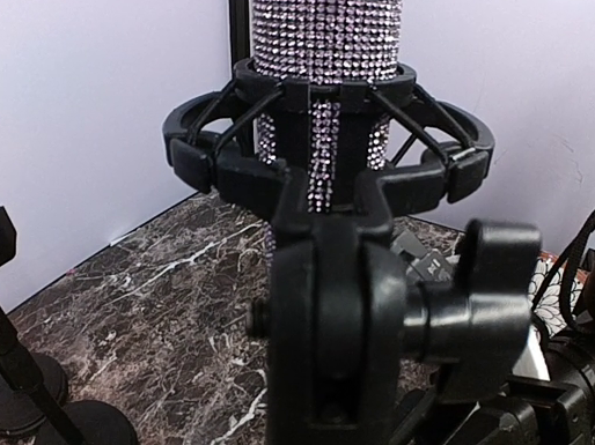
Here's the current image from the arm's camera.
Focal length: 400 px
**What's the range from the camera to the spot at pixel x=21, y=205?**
Roughly 47.2 cm

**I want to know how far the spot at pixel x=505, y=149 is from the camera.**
Roughly 58.8 cm

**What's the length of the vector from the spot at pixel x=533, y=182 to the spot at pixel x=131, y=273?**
Roughly 64.9 cm

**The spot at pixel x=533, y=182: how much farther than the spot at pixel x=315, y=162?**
Roughly 47.5 cm

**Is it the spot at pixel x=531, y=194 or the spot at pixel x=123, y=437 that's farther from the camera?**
The spot at pixel x=531, y=194

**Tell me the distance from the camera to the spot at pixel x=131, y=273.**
Roughly 53.6 cm

